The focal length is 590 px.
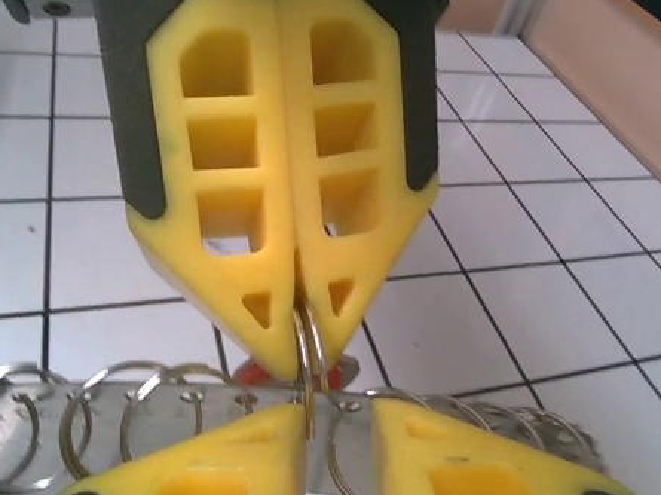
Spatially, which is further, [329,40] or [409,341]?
[409,341]

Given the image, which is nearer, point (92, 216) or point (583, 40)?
point (92, 216)

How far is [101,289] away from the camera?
377mm

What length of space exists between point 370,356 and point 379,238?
11.87 inches

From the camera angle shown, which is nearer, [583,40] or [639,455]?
[639,455]

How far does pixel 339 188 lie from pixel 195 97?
28mm

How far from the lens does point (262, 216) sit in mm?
95

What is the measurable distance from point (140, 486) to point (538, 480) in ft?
0.147

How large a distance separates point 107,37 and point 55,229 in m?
0.355

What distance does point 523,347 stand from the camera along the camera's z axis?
42.6cm

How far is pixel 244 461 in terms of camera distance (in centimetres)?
7.3

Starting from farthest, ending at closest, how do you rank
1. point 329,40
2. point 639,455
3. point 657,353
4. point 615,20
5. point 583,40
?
point 583,40, point 615,20, point 657,353, point 639,455, point 329,40

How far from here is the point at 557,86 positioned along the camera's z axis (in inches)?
29.07

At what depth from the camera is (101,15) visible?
8.1 centimetres

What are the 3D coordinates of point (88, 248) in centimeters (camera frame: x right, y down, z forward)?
(-16.4, 0.1, 39.5)

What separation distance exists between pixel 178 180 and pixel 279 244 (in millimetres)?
18

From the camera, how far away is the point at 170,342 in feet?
1.186

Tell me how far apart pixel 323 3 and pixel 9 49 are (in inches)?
21.62

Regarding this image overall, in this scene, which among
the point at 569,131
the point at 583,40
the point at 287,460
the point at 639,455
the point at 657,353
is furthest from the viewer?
the point at 583,40

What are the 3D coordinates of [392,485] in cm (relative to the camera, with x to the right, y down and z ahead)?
(0.7, 2.7, 6.9)

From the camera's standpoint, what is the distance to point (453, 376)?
394mm

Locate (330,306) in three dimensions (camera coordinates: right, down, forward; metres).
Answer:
(0.000, 0.010, 0.097)

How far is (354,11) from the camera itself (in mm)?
90
